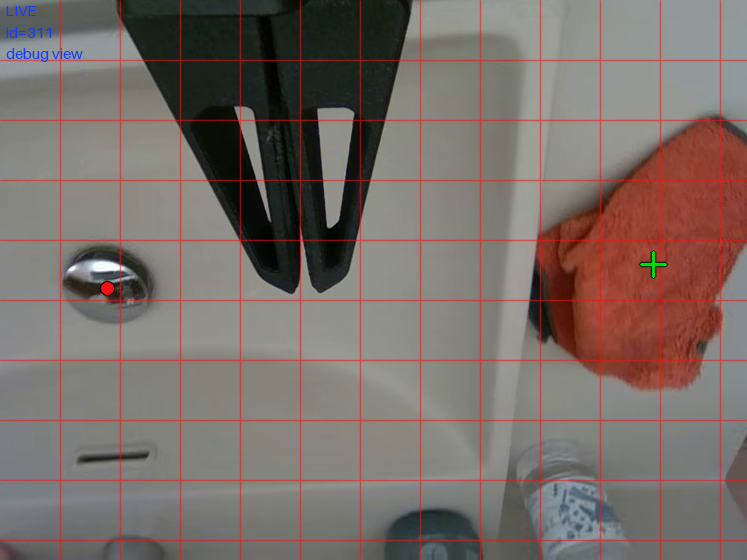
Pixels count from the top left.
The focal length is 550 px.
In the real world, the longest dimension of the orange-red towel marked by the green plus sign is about 0.161 m.
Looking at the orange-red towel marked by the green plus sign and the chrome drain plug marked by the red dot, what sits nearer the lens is the orange-red towel.
